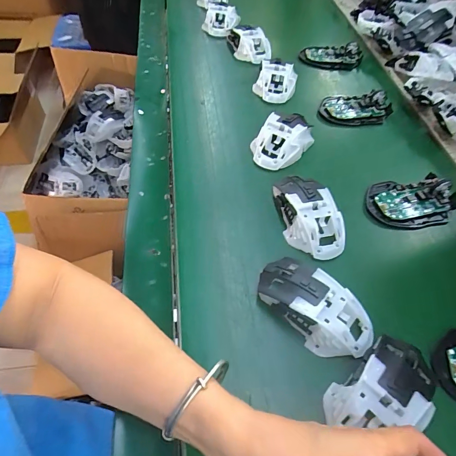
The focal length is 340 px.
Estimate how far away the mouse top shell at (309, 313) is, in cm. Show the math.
Edges: (272, 262), (363, 356)
Physical size ≈ 12.5 cm
Size in the image = √((363 - 272)² + (356 - 262)²) = 131 px
Depth = focal length × physical size / size in the image = 340 × 12.5 / 131 = 32.4 cm
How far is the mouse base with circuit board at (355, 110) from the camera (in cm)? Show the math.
Edges: (318, 115), (392, 104)
Physical size ≈ 11.6 cm
Size in the image = √((392 - 318)² + (115 - 104)²) = 75 px
Depth = focal length × physical size / size in the image = 340 × 11.6 / 75 = 52.6 cm
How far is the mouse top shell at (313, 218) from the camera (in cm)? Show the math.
Edges: (314, 180), (314, 258)
Physical size ≈ 9.0 cm
Size in the image = 258 - 180 = 78 px
Depth = focal length × physical size / size in the image = 340 × 9.0 / 78 = 39.2 cm
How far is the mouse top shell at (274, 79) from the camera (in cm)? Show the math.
Edges: (252, 86), (296, 86)
Physical size ≈ 7.1 cm
Size in the image = 296 - 252 = 44 px
Depth = focal length × physical size / size in the image = 340 × 7.1 / 44 = 54.9 cm
